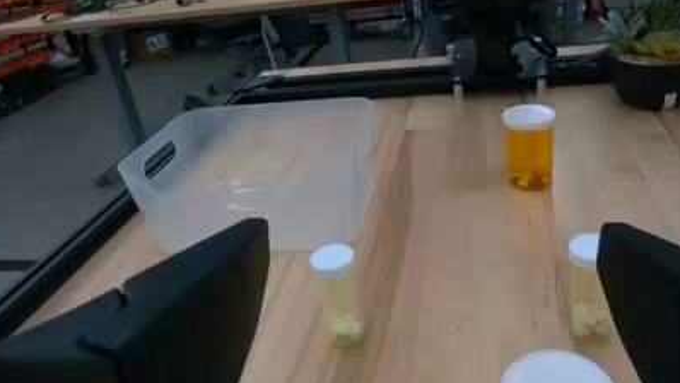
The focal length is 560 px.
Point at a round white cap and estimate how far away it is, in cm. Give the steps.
Position in the image: (530, 117)
Edges: (503, 117), (554, 117)
Size in the image = 554 - 503 = 51 px
Real size ≈ 4.3 cm
Depth = focal length × real size / size in the image = 560 × 4.3 / 51 = 47.2 cm
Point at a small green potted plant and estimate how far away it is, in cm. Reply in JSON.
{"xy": [667, 64], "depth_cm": 57.9}
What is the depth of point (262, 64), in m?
3.595
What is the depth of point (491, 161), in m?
0.550
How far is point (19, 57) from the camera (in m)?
4.282
